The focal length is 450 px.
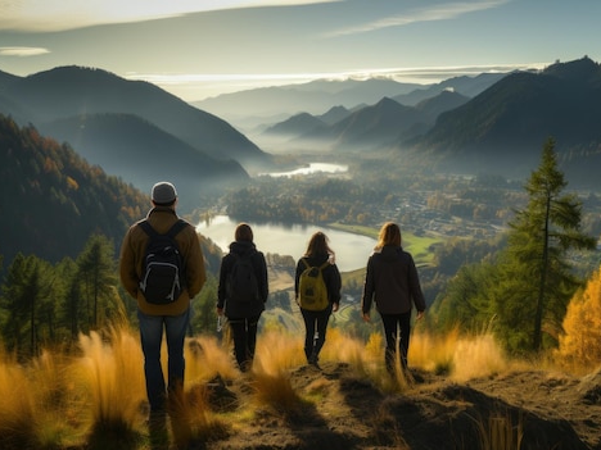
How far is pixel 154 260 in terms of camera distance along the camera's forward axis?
5.39m

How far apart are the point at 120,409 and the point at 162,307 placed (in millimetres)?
1199

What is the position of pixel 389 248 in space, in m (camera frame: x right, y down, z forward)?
(1.55, 0.41, 7.65)

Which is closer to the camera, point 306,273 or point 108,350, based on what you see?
point 108,350

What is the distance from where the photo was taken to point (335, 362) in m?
8.67

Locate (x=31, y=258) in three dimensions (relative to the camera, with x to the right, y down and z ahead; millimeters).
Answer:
(-18013, 2267, 31506)

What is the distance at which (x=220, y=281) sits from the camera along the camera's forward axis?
7956mm

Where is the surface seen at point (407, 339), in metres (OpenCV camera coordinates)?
(1.87, 1.99, 7.64)

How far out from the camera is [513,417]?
15.8 ft

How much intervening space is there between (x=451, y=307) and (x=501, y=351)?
3525cm

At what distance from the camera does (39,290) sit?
1134 inches

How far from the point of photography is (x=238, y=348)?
8193 millimetres

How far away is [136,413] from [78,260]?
3254 cm

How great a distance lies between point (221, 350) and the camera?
8811 millimetres

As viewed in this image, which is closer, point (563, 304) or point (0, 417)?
point (0, 417)

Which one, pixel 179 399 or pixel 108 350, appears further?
pixel 108 350

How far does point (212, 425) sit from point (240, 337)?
3281 mm

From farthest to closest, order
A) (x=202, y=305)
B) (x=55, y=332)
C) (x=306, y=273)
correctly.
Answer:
(x=202, y=305)
(x=55, y=332)
(x=306, y=273)

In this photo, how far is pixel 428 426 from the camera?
4762 mm

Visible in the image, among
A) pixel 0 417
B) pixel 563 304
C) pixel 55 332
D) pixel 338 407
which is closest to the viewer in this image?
pixel 0 417

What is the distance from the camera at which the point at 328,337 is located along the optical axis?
13573 mm

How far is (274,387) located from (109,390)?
1901mm

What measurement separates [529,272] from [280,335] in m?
12.9
